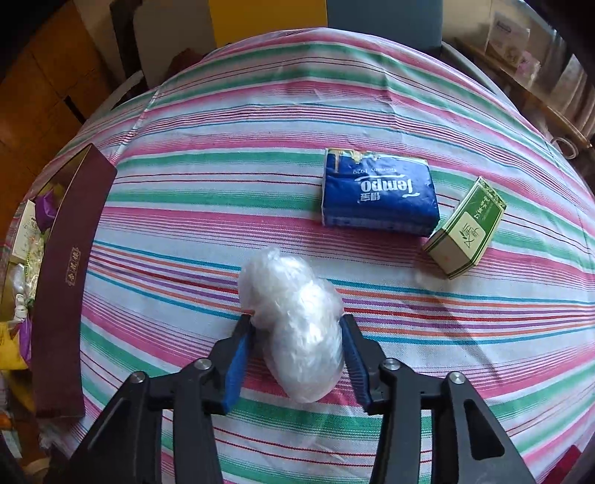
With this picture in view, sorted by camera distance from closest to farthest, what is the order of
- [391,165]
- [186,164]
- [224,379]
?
1. [224,379]
2. [391,165]
3. [186,164]

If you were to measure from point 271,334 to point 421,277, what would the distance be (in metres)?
0.099

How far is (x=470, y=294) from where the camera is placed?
12.3cm

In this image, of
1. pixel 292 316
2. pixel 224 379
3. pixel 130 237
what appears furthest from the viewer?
pixel 130 237

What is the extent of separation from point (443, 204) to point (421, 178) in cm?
4.2

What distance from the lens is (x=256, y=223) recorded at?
0.513 ft

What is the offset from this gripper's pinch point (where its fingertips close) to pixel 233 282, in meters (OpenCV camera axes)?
(-0.041, -0.022, 0.013)

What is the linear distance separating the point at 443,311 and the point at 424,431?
79 mm

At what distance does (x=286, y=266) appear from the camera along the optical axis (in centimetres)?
11.2

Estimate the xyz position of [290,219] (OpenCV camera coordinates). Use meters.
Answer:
(-0.004, -0.028, 0.155)

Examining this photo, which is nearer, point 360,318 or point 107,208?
point 360,318

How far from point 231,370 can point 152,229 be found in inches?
5.74

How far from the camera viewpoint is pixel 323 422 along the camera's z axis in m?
0.106

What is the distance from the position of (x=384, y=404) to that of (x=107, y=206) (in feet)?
0.944

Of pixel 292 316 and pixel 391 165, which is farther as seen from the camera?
pixel 391 165

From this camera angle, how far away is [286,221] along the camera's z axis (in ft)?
0.509

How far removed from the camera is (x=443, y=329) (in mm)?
118

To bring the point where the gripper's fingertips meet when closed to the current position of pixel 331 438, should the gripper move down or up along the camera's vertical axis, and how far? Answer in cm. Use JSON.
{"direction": "down", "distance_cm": 6.6}

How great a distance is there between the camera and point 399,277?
0.439 ft

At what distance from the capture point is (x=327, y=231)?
0.491 ft

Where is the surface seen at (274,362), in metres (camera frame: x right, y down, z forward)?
(-0.011, 0.051, 0.106)

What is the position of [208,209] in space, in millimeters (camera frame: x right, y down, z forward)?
(-68, -40, 166)

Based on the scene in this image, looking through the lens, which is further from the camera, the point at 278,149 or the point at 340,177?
the point at 278,149

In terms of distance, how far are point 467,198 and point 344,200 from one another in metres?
0.086

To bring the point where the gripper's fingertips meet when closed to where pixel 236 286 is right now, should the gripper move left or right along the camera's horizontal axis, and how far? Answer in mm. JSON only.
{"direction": "left", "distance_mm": 39}

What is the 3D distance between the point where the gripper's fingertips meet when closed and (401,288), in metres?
0.067

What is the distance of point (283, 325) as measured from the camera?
0.106 m
